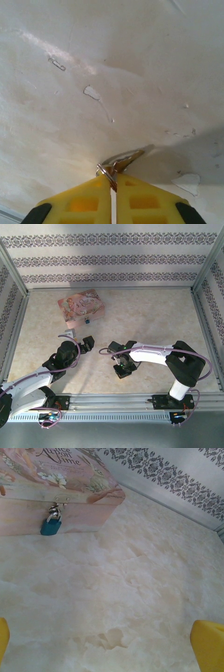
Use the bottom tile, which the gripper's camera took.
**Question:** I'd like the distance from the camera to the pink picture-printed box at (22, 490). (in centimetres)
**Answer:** About 19.0 centimetres.

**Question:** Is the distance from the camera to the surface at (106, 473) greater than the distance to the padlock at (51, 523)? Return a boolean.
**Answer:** True

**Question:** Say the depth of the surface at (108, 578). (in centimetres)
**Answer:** It's roughly 30.4 centimetres from the lens.

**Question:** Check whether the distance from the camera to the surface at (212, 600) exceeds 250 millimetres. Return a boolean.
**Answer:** True

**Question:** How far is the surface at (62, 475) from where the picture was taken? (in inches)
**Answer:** Close to 9.5 inches.

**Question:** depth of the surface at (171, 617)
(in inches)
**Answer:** Approximately 13.2 inches.

